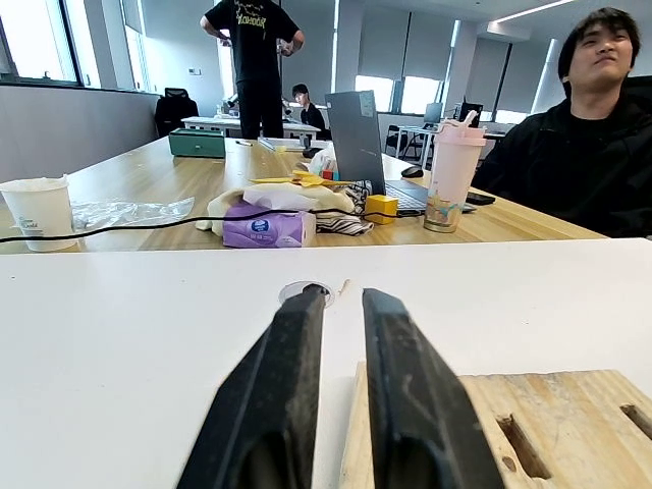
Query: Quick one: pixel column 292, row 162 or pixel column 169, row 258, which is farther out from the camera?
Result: pixel column 292, row 162
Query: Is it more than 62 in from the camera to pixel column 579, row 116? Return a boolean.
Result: false
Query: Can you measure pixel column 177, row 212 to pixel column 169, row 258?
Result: 8.1 in
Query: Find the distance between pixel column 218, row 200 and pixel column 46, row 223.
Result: 8.0 in
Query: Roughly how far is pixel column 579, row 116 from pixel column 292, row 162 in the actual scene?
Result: 32.8 in
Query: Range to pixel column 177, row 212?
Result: 20.0 in
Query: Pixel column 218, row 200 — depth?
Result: 17.5 in
